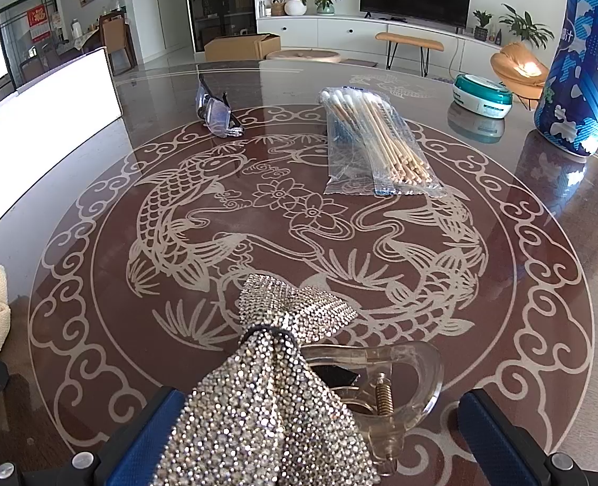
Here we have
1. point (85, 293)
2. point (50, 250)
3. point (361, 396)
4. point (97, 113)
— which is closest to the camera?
point (361, 396)

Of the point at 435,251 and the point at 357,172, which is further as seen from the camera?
the point at 357,172

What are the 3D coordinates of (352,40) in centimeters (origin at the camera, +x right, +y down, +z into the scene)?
(40.4, -173.2, 232.9)

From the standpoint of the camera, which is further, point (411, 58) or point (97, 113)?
point (411, 58)

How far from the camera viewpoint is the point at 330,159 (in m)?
0.21

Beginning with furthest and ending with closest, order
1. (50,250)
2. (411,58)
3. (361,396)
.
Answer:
(411,58), (50,250), (361,396)

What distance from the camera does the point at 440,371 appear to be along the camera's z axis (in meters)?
0.11

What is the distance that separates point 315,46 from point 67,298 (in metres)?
2.97

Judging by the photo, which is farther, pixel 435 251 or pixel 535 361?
pixel 435 251

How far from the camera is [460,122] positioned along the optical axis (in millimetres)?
284

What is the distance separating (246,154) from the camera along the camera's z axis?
0.24 metres

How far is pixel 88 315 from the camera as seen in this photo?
5.53 inches

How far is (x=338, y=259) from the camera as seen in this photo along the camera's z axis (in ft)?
0.51

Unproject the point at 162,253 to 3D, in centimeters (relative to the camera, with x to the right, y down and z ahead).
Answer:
(-7.5, 0.3, 16.7)

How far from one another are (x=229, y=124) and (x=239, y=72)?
0.763 ft

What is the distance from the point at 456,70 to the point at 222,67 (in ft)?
7.78

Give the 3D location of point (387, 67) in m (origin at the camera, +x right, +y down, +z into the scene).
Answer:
(0.650, -1.409, 2.224)

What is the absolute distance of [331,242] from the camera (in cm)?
16.5

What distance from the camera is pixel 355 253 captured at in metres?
0.16

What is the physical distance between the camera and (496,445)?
66mm

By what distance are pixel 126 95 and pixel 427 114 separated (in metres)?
0.46

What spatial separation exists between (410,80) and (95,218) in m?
0.40

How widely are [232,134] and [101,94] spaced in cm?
22.1
